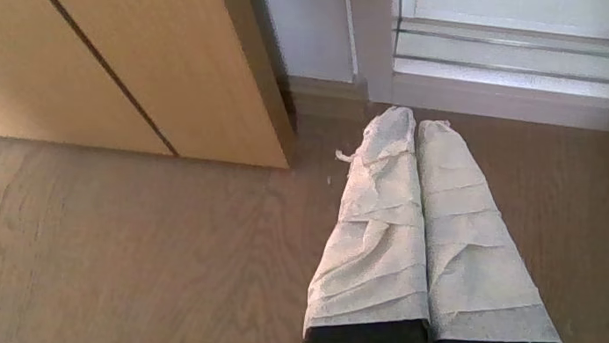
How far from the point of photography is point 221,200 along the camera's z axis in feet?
2.49

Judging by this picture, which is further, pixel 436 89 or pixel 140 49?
pixel 436 89

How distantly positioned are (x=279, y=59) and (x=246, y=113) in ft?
0.40

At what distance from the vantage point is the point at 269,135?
0.66 m

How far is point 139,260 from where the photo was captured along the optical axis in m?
0.74

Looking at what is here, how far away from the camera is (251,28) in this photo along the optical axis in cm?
52.6

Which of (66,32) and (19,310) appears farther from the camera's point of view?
(19,310)

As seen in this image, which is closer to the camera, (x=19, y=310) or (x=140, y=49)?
(x=140, y=49)

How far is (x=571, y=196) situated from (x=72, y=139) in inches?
25.42

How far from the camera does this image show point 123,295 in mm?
725

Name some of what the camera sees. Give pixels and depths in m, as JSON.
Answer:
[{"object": "wooden floor", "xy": [11, 254], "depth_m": 0.761}]

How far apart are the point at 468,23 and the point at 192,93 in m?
0.39

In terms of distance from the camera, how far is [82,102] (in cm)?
65.9

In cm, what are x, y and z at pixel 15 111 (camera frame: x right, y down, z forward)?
(-34.0, -7.2, 71.0)

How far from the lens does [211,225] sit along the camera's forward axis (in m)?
0.75

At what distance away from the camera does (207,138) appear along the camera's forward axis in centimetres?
69.9

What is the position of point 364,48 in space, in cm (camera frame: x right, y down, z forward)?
(7.3, -14.7, 68.1)

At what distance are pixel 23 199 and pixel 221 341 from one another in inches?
13.03
